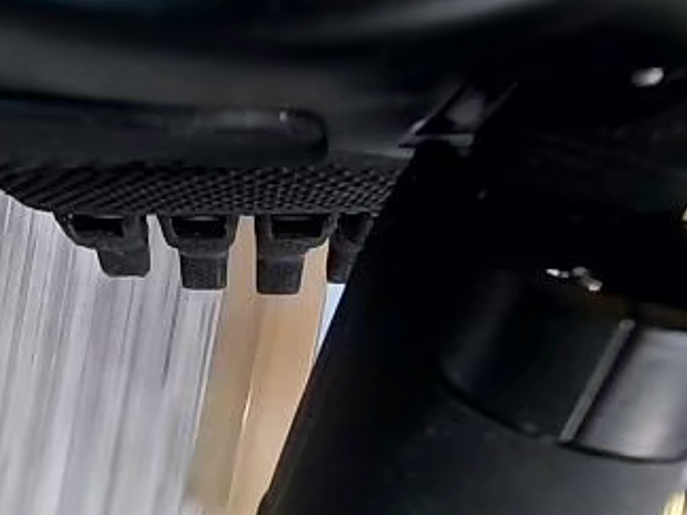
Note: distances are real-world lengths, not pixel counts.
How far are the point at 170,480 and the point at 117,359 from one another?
22.9 centimetres

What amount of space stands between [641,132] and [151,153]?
0.046 meters

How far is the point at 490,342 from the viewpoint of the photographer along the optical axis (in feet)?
0.197

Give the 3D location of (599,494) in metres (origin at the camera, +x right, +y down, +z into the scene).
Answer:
(0.024, 0.023, 0.064)

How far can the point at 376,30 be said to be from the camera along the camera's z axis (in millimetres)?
55

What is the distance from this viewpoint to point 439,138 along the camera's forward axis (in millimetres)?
67

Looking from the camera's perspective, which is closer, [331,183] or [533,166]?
[533,166]

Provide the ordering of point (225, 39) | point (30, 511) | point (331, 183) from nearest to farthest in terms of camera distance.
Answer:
point (225, 39) < point (331, 183) < point (30, 511)

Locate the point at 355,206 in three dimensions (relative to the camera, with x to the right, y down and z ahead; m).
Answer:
(0.001, -0.007, 0.096)

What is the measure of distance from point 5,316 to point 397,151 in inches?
27.71

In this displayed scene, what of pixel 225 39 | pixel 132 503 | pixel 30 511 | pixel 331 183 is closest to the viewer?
pixel 225 39

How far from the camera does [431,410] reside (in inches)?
2.47

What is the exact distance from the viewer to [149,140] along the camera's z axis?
64 mm

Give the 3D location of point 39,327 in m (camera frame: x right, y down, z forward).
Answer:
(-0.352, 0.080, 0.699)

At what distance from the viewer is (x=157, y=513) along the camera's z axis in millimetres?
892

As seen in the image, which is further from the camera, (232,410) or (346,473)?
(232,410)

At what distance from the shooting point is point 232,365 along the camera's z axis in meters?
0.970

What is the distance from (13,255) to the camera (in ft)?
2.192

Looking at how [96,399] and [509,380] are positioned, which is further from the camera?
[96,399]

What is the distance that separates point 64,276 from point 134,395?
0.673 feet

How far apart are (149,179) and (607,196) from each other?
5.4cm

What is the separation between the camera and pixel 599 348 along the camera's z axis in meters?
0.058

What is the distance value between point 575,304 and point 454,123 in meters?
0.020
